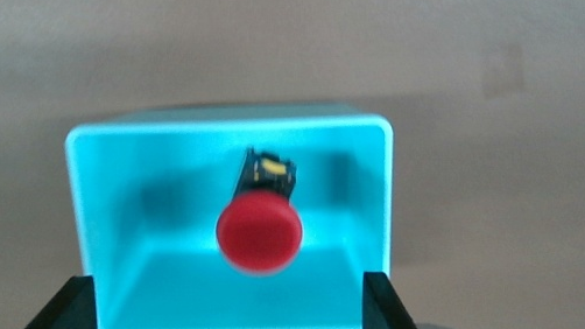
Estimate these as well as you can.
> The blue bin @ (90, 214) right of the gripper?
no
> move needed by the fingertips to reach the red button @ (258, 235), gripper frame
[inches] Positive means right and down and forward.
0.4, -0.2, 1.5
> in gripper frame, up/down to the blue bin @ (90, 214) in inches? Use signs: + is down.
-0.4
> Along the approach direction, how far must the gripper still advance to reach the blue bin @ (90, 214) in inches?
2.1
